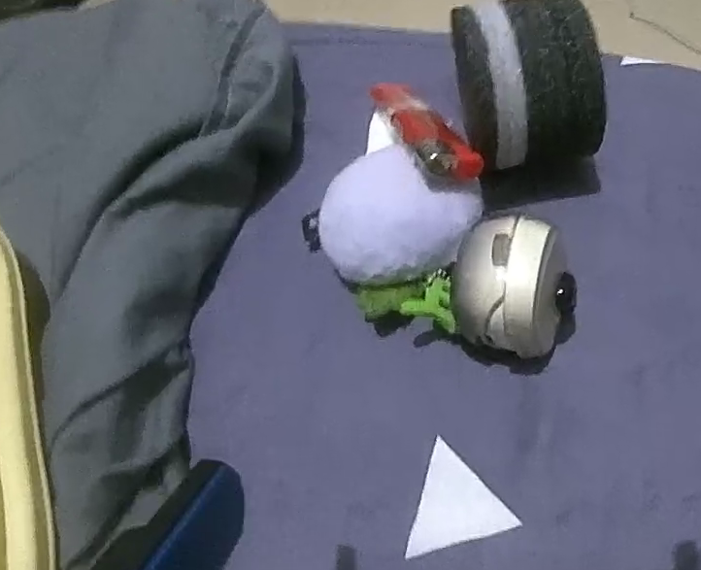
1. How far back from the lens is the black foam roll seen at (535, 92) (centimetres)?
19.4cm
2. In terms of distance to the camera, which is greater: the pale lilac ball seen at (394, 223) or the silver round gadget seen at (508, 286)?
the pale lilac ball
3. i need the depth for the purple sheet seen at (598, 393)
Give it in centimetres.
19.0cm
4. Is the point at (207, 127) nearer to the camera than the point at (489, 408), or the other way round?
the point at (489, 408)
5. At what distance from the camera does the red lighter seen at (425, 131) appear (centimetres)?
22.2cm
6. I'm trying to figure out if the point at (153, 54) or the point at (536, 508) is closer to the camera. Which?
the point at (536, 508)
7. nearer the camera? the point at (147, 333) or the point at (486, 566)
the point at (486, 566)
